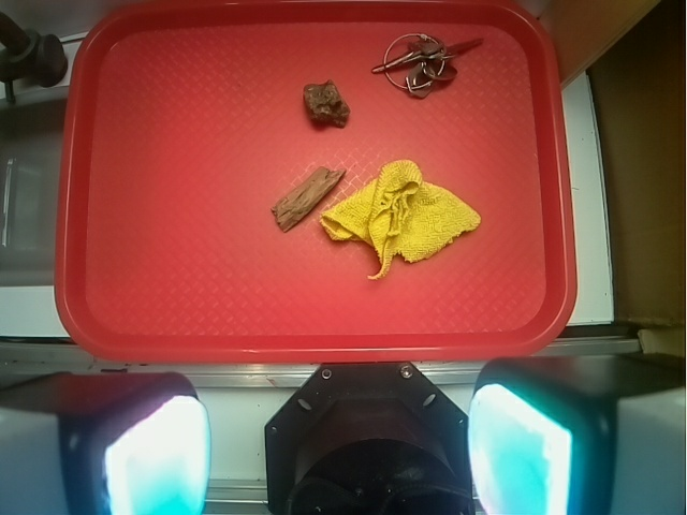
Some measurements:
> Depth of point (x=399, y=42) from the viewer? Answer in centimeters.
approximately 29.2 centimeters
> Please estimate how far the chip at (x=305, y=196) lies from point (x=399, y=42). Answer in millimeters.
approximately 159 millimeters
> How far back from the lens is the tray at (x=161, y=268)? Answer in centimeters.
approximately 28.1 centimeters
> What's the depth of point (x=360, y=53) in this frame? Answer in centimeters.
approximately 29.3 centimeters
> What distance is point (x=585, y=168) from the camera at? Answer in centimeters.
approximately 29.7 centimeters
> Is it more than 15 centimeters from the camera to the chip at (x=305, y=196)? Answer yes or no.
yes
